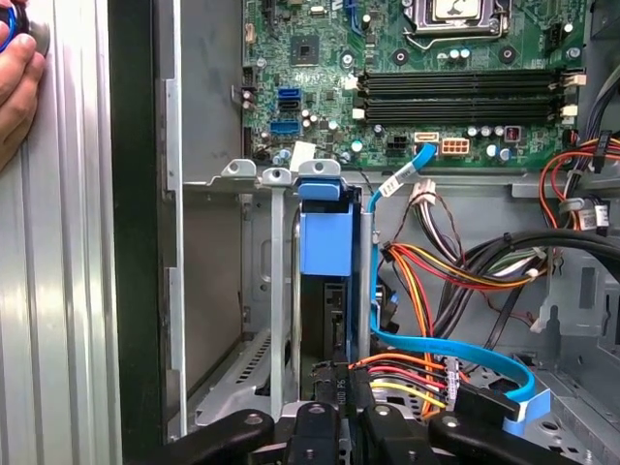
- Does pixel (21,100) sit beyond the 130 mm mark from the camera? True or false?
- True
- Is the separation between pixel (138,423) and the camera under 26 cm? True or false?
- True
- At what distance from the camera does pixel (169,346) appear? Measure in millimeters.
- Around 163 mm
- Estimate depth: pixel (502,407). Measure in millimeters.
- Around 114 mm
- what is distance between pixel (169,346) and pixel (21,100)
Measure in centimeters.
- Around 29.2 cm
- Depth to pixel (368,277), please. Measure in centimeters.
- Around 17.3 cm
